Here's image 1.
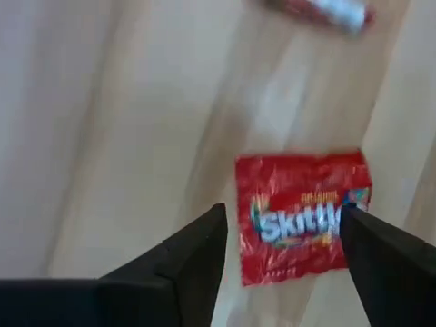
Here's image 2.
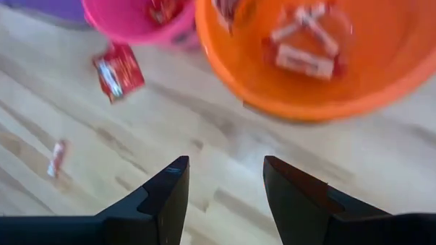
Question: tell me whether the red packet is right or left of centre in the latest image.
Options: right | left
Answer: left

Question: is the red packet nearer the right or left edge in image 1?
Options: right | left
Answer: right

